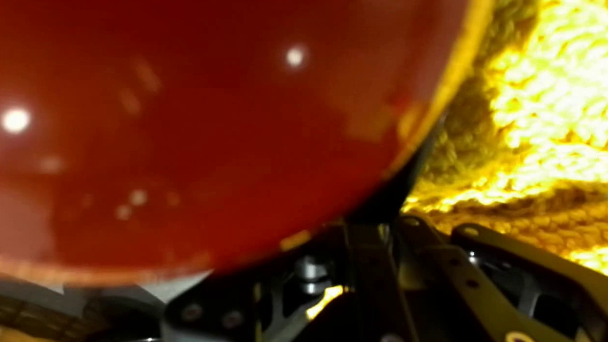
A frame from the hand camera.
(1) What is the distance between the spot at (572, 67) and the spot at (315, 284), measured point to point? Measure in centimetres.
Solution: approximately 13.1 cm
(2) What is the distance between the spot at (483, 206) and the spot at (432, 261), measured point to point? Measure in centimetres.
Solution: approximately 8.7 cm
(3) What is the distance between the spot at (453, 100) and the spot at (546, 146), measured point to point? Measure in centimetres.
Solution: approximately 4.8 cm
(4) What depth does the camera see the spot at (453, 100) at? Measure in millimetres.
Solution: approximately 151 mm
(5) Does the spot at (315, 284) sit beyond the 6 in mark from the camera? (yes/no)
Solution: no
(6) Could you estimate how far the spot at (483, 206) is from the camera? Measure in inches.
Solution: approximately 6.7 in
